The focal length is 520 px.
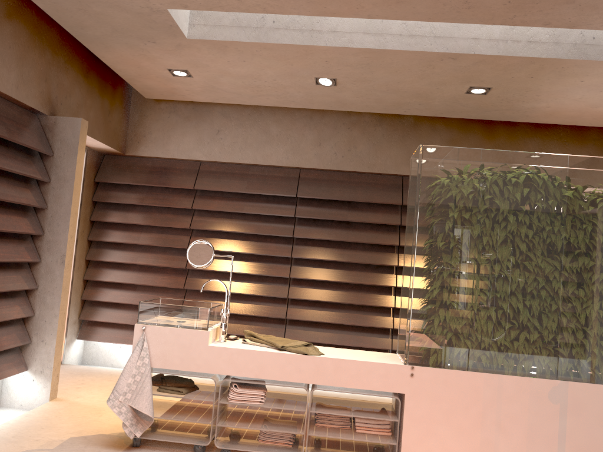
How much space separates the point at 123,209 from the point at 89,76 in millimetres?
1312

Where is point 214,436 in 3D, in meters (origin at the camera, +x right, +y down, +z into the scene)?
(-0.49, 1.18, 2.92)

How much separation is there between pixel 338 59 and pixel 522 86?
1352mm

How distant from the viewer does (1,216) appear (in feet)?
10.8

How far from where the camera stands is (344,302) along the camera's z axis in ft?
15.7

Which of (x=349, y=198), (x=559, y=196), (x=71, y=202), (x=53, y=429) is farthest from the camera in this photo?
(x=349, y=198)

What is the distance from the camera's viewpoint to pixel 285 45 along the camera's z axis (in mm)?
3387

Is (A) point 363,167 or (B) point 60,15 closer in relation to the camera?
(B) point 60,15

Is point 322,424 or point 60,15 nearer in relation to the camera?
point 322,424

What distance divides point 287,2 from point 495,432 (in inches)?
100

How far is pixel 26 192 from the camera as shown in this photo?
3.52 meters

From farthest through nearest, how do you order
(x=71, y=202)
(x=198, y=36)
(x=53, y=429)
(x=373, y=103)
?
(x=373, y=103), (x=71, y=202), (x=198, y=36), (x=53, y=429)

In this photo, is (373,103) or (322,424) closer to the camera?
(322,424)

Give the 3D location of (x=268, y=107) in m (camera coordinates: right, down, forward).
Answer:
(-0.32, -1.14, 5.04)

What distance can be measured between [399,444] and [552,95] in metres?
2.74

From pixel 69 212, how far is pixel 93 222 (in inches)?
57.8

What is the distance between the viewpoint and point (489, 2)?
2642 millimetres

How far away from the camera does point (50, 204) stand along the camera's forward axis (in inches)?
146

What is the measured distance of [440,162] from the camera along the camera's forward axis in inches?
113

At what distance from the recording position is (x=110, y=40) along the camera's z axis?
140 inches

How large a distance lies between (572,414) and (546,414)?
0.13 meters

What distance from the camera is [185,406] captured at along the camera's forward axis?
3.12 meters

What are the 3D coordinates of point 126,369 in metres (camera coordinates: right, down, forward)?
(-0.95, 0.77, 2.82)
